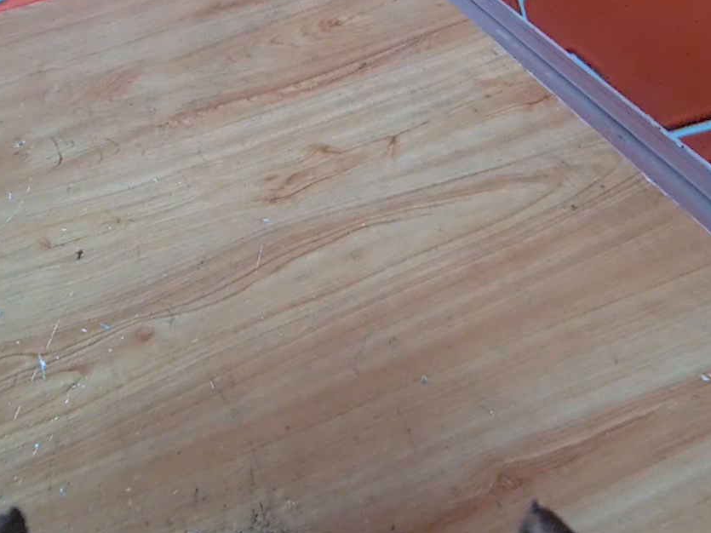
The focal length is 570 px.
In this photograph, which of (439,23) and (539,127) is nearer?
(539,127)

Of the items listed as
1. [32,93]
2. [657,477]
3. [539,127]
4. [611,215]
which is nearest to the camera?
[657,477]

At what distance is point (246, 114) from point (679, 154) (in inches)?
10.75

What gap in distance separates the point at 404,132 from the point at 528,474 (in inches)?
7.13

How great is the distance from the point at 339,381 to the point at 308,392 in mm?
14

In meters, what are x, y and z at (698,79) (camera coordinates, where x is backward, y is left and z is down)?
(-0.369, -0.202, -0.107)

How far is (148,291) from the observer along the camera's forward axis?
26.8 centimetres

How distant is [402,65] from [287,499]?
0.26 m

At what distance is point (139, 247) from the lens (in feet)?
0.93

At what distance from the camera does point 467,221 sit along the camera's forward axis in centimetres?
29.5

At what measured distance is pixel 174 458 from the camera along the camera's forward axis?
22.5 cm

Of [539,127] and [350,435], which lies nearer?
[350,435]

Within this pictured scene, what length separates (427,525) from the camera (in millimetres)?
216

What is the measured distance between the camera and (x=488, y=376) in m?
0.25

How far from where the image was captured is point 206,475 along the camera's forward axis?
222 millimetres

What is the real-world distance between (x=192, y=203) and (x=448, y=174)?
13.9cm

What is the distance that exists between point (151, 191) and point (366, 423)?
0.551 feet

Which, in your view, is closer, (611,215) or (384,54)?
(611,215)

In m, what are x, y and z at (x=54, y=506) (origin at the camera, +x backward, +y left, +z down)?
(-0.213, 0.116, 0.086)

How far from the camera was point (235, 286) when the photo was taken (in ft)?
0.89

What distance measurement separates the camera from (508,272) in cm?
27.8

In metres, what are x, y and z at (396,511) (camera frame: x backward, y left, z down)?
(-0.219, -0.013, 0.082)

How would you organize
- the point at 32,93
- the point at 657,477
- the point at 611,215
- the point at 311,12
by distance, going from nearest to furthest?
the point at 657,477 < the point at 611,215 < the point at 32,93 < the point at 311,12
